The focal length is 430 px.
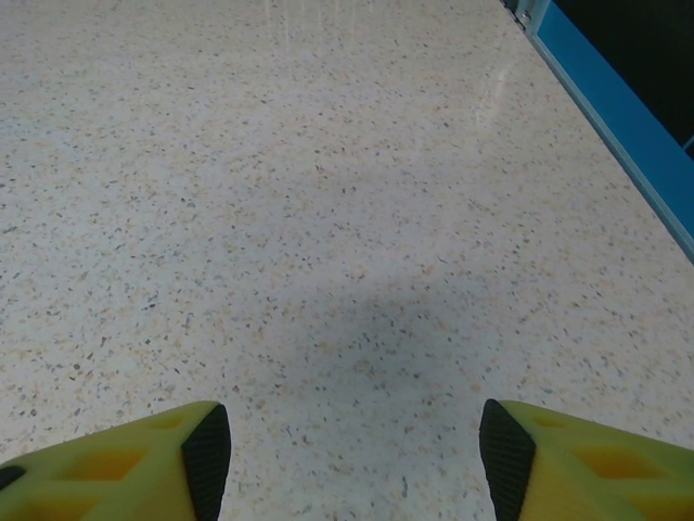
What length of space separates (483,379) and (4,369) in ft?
0.753

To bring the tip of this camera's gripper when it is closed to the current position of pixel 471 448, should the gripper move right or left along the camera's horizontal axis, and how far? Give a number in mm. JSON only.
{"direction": "right", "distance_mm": 54}

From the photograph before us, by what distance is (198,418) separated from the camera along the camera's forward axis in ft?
0.261

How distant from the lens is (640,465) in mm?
64

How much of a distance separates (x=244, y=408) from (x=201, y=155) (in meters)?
0.172

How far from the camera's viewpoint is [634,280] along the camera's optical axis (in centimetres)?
24.6

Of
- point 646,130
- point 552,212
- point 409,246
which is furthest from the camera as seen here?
point 646,130

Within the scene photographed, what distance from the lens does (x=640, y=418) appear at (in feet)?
0.663

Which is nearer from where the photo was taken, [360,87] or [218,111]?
[218,111]

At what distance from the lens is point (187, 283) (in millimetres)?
229

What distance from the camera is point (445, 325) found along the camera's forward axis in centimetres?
22.4

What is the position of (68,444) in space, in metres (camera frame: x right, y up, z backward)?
(-0.046, -0.030, -0.070)

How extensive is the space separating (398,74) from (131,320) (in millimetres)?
271

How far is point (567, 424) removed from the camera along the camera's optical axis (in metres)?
0.075

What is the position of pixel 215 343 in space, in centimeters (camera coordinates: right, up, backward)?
(-6.7, -3.9, -21.2)

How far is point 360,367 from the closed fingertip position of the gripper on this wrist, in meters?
0.117

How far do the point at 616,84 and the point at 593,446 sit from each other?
411 millimetres

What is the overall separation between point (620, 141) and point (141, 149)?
37.1 centimetres

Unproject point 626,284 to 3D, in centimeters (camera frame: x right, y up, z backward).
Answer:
(16.1, -1.2, -24.4)

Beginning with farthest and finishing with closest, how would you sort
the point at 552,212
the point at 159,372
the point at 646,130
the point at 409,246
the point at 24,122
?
the point at 646,130
the point at 24,122
the point at 552,212
the point at 409,246
the point at 159,372

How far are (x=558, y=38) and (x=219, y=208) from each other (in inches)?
15.66

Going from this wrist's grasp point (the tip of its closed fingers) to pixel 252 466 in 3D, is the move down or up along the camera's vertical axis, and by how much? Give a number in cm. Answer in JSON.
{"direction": "down", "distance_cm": 5.2}

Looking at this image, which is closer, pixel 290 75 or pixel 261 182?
pixel 261 182

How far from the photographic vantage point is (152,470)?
6.2 centimetres

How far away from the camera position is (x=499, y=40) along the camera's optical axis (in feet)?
1.252

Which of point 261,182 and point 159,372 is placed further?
point 261,182

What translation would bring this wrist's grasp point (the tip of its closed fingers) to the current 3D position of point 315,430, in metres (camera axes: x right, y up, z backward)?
(-0.017, -0.040, -0.099)
